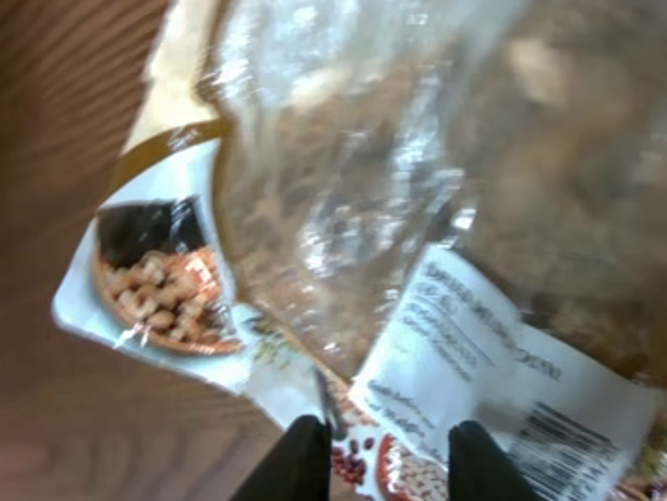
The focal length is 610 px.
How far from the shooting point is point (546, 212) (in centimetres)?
9.8

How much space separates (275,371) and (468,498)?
6.2 cm

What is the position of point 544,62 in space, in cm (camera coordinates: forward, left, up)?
(9.6, -3.5, 3.1)

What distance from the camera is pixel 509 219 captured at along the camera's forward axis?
0.328 ft

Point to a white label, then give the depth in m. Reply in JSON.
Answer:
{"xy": [522, 389], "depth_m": 0.098}

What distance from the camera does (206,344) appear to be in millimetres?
134

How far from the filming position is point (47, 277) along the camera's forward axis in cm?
23.3

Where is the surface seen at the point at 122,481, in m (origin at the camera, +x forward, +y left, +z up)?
(0.245, 0.080, -0.089)

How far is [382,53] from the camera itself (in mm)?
108

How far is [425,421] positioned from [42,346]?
7.64 inches

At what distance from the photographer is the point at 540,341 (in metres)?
0.10

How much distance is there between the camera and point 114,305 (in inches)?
5.42

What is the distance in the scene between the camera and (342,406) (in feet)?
0.38

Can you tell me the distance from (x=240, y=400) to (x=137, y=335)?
0.06 m

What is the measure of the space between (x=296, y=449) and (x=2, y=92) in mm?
192

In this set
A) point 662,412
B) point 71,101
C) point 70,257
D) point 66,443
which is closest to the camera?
point 662,412

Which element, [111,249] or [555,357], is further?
[111,249]

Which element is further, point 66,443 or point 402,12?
point 66,443
